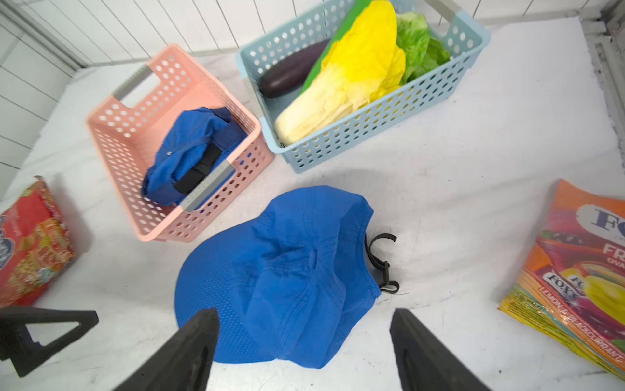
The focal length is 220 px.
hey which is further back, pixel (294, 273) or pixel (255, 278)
Pixel (255, 278)
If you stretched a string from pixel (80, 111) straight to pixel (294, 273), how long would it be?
28 inches
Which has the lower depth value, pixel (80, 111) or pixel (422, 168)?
Pixel (422, 168)
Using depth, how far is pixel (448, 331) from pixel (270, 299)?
8 inches
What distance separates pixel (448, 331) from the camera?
10 inches
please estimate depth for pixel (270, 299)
8 inches
